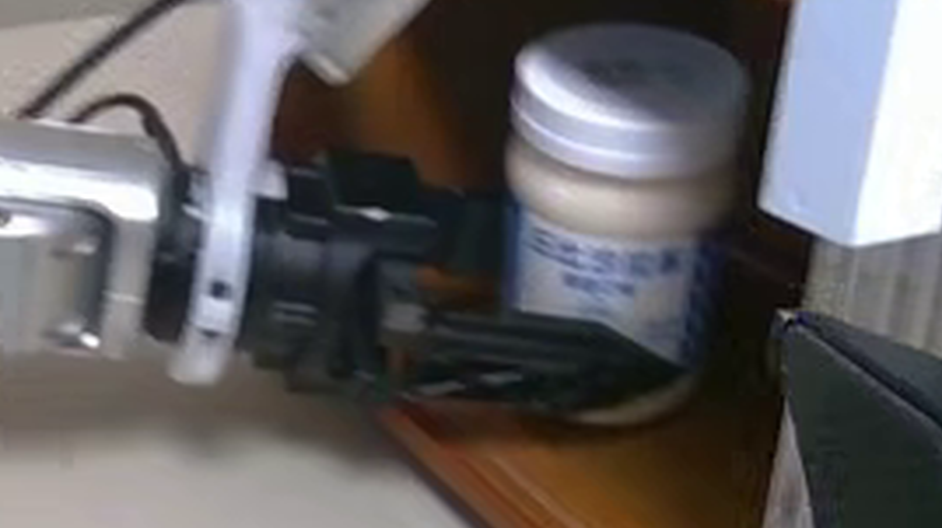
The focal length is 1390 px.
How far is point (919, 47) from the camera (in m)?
0.18
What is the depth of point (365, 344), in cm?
32.6
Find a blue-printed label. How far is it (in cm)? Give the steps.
Pixel: (646, 291)
Edge pixels: (510, 271), (710, 305)
Size in the image = √((710 − 510)² + (305 − 271)²) = 203 px
True size ≈ 4.8 cm
Distance from the camera = focal length × true size / size in the image = 1390 × 4.8 / 203 = 32.9 cm
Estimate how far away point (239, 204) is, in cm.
31.1
